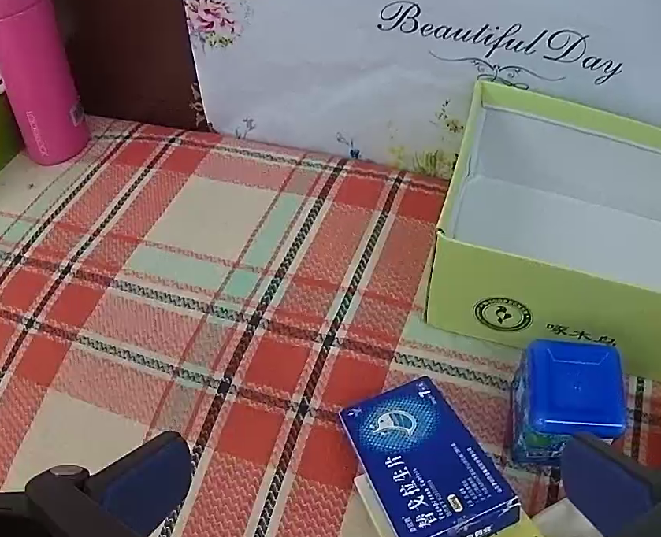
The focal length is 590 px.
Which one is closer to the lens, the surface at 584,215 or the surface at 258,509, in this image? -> the surface at 258,509
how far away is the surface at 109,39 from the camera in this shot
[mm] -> 469 mm
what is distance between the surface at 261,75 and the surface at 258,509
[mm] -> 324 mm
